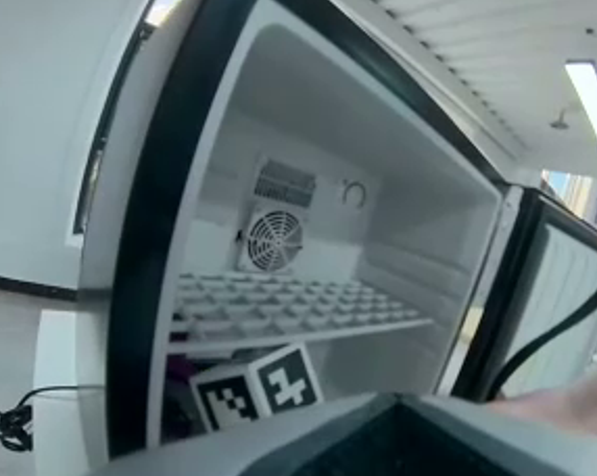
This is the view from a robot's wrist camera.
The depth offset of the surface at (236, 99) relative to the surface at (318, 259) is -16.3 cm.
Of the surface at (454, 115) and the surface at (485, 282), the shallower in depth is the surface at (485, 282).
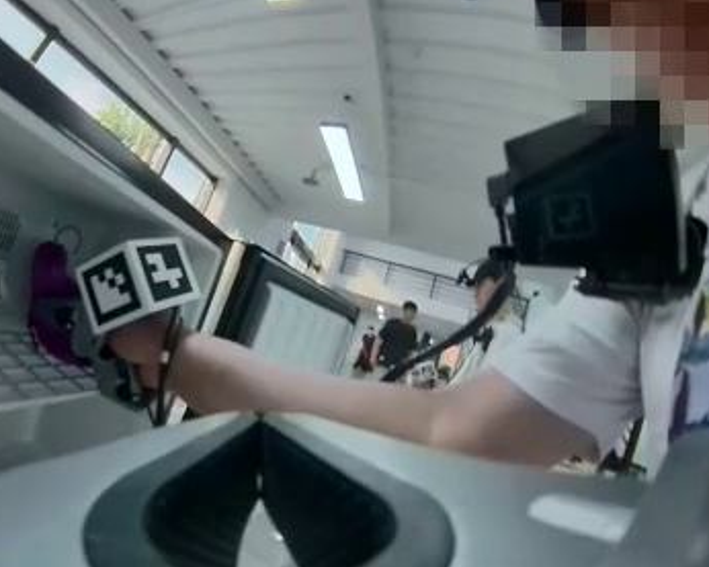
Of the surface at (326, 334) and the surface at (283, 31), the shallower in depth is the surface at (326, 334).
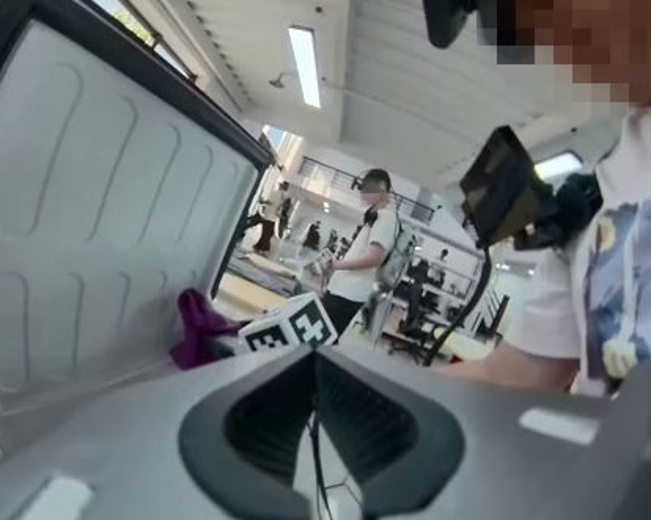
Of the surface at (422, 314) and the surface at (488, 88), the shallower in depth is the surface at (488, 88).
